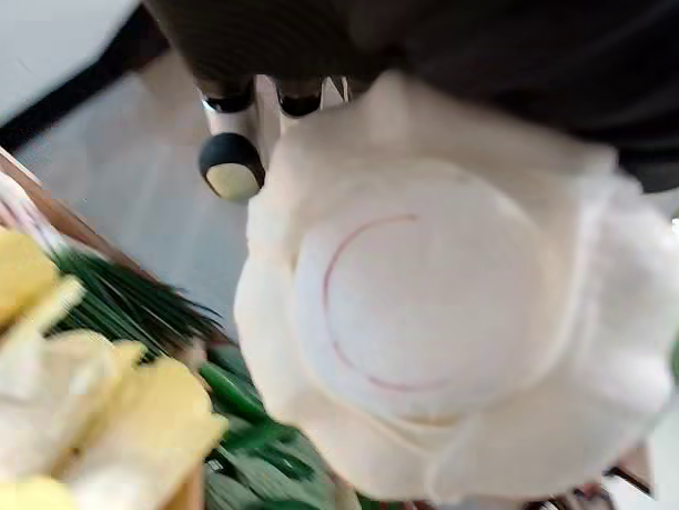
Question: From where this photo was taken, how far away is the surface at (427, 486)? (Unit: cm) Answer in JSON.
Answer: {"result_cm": 6.2}

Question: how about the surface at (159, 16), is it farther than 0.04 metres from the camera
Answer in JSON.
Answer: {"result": true}

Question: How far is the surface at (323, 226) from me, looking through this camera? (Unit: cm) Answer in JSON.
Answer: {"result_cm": 6.3}

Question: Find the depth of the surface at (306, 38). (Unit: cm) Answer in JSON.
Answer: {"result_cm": 6.3}

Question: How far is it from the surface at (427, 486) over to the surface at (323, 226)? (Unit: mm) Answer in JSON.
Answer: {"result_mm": 52}

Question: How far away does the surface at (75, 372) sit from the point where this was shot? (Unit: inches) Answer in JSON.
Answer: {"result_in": 5.0}

